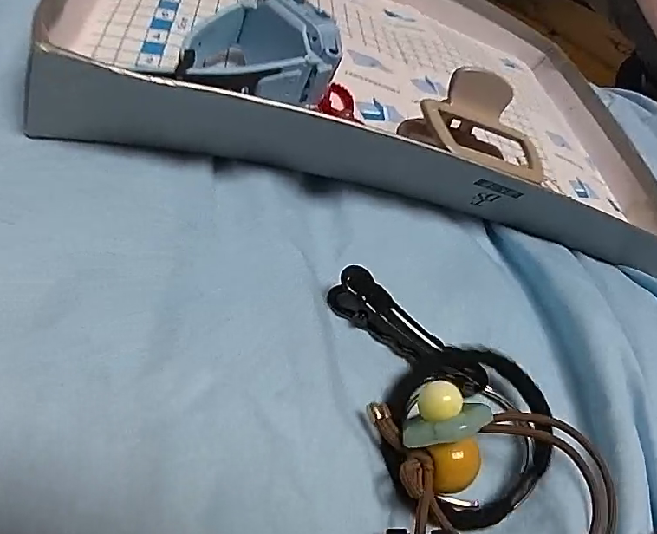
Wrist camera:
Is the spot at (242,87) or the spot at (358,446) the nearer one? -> the spot at (358,446)
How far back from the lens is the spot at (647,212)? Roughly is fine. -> about 312 millimeters
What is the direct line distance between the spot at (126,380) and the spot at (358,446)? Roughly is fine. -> about 57 millimeters
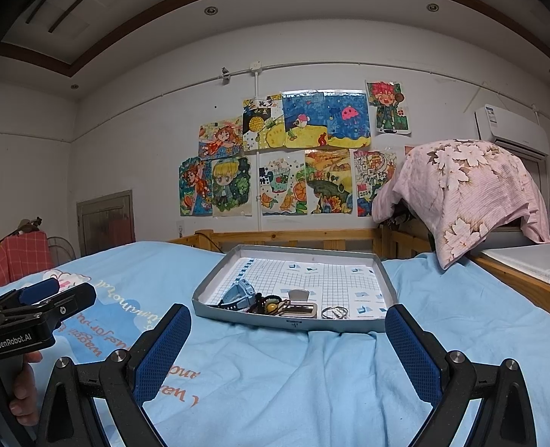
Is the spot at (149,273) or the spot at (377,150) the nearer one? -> the spot at (149,273)
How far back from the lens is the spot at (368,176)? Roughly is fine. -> about 1211 millimeters
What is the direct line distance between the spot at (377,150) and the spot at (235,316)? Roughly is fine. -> about 1197 millimeters
